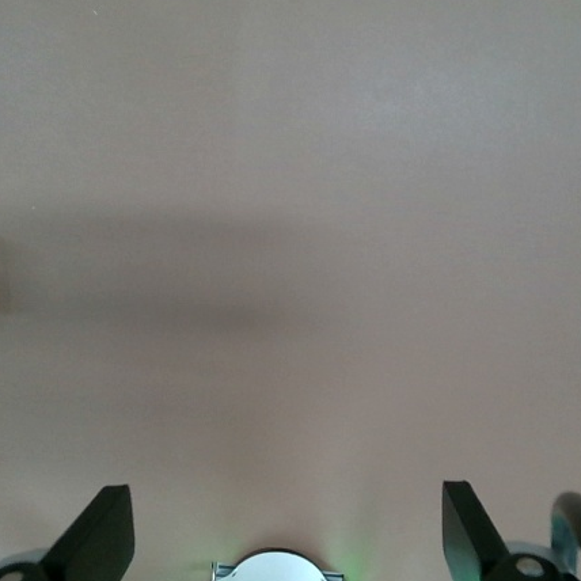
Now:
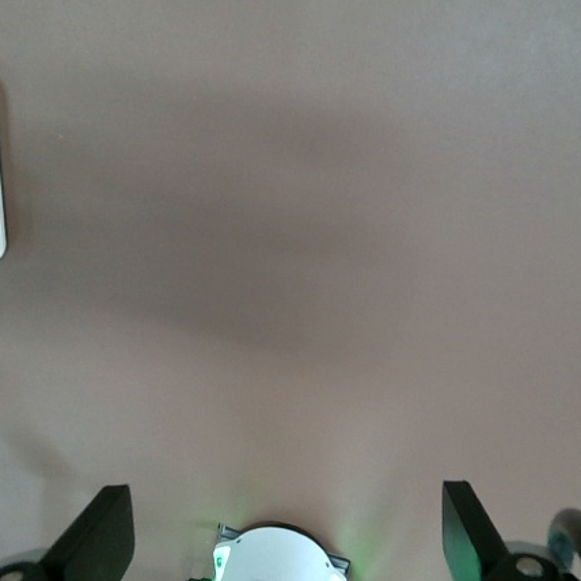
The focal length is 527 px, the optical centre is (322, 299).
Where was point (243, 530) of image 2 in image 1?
[237, 563]
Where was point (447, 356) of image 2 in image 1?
[398, 355]
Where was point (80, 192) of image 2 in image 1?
[55, 255]
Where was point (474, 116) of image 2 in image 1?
[386, 149]
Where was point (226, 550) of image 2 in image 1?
out of view
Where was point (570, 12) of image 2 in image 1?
[445, 63]
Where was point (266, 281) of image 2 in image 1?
[232, 312]
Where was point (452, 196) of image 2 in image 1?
[380, 215]
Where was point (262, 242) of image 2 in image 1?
[224, 277]
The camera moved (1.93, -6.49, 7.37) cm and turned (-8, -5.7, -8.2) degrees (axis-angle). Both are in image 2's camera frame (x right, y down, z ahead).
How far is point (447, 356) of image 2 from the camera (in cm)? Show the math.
Same point in image 1: (398, 355)
Lens distortion: small
Corrected for the turn = (398, 355) rotated by (8, 5.7, 8.2) degrees = (448, 296)
Disparity in y = 296 - 356 = -60 px
Pixels from centre = 296 - 299 = -3 px
Depth = (focal length × move down - pixels from centre × move ahead) / disparity = (527 × (-6.49) - (-3) × 7.37) / (-60) = (-3420.23 - (-22.11)) / (-60) = -3398.12 / (-60) = 56.6 cm
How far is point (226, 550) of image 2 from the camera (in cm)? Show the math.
Same point in image 1: out of view, so can't triangulate
Estimated depth ≈ 71.5 cm
